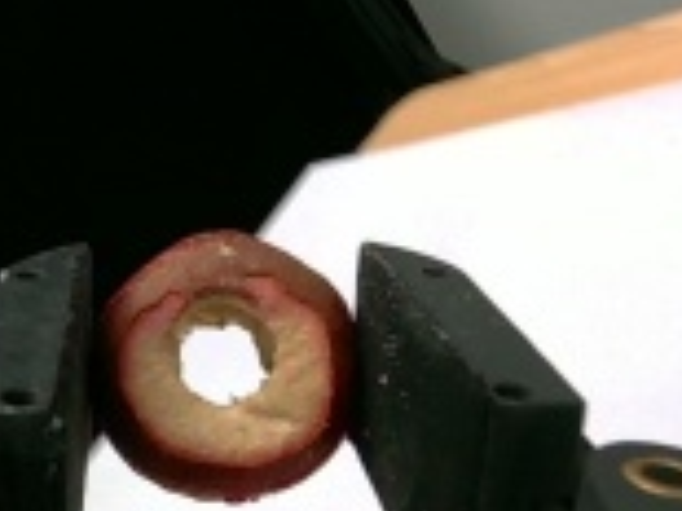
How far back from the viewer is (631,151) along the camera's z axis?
0.442 m

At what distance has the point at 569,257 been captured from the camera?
0.412 meters

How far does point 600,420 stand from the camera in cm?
33.3

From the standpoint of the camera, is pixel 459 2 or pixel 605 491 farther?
pixel 459 2

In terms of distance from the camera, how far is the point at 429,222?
50.7cm

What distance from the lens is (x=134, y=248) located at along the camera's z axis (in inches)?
56.50

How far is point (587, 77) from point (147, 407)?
49.6 cm

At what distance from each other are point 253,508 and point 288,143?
1245mm

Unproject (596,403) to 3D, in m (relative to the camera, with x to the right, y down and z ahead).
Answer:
(0.082, 0.049, 0.342)

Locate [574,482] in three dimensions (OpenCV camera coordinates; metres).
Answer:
(0.016, 0.016, 0.072)

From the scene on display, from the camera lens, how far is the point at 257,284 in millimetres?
88

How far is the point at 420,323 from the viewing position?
0.274ft

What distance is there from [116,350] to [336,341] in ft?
0.067

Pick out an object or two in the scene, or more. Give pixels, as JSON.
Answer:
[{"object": "cored fruit", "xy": [226, 367]}]

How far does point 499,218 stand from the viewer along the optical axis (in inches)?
18.43

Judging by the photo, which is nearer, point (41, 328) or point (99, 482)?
point (41, 328)

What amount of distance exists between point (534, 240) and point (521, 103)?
15.3cm
